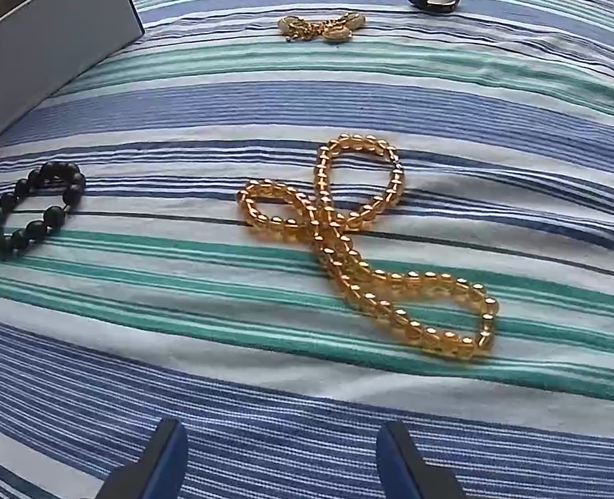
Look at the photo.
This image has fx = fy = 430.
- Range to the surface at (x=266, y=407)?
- About 14.2 cm.
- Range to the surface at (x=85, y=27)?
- About 32.5 cm.
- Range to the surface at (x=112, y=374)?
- About 15.7 cm.
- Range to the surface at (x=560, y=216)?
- About 17.8 cm.
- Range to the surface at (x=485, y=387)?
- About 13.6 cm.
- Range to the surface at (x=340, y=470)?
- About 12.5 cm.
